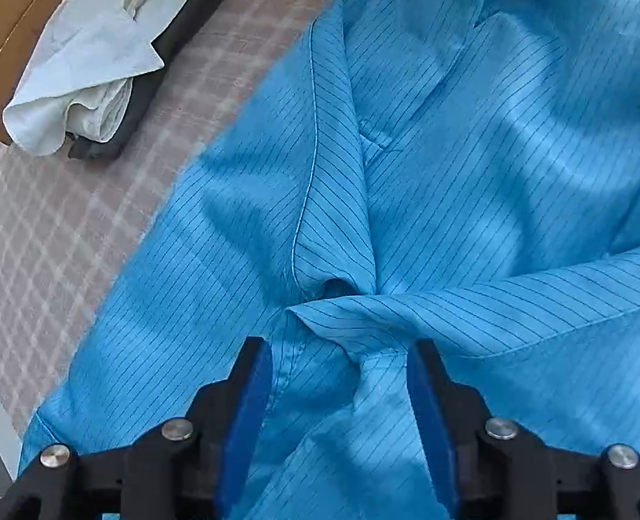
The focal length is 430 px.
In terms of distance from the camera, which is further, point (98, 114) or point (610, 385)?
point (98, 114)

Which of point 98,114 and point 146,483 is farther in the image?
point 98,114

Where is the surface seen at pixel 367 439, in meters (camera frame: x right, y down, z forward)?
(0.020, 0.077, 0.170)

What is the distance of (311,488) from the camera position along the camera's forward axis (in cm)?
17.5

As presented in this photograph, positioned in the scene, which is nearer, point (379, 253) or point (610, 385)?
point (610, 385)

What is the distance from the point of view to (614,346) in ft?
0.448

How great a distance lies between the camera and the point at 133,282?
243mm

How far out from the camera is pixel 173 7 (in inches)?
11.20

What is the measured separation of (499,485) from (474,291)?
0.368 ft

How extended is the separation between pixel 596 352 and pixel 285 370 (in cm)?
13.6

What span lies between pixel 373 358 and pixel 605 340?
0.325ft

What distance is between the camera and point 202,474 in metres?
0.069

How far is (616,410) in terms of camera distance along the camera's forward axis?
130mm

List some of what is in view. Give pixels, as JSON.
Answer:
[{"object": "jacket", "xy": [509, 206]}]

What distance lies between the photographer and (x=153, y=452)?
0.232 feet

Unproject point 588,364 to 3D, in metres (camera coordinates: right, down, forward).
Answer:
(0.105, 0.043, 0.140)

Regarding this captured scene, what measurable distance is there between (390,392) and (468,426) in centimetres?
10.1

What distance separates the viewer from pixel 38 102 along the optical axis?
0.267 metres
